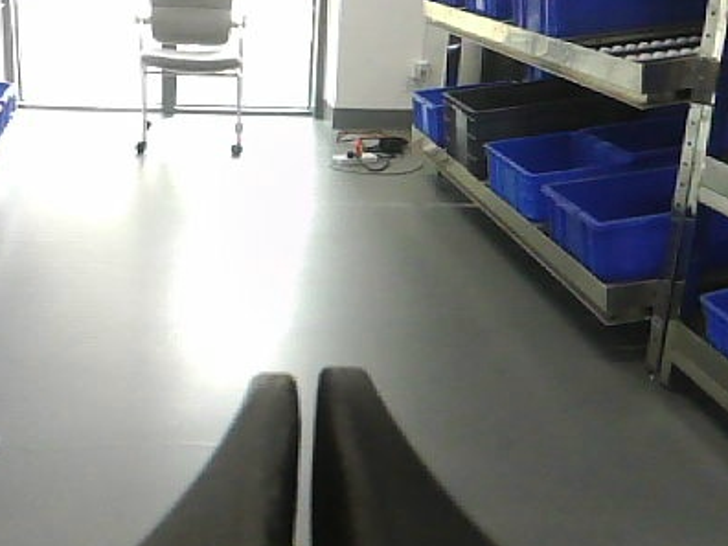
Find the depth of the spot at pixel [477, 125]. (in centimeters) 314.9 centimeters from the camera.
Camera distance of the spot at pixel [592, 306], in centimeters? 233.7 centimeters.
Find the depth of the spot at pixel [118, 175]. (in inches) Roughly 144.9 inches.
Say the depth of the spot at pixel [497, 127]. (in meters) It's roughly 3.167 meters from the lens.
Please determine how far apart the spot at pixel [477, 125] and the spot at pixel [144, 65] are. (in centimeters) approx 180.8 centimeters
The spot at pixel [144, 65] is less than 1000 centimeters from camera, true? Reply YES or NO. YES
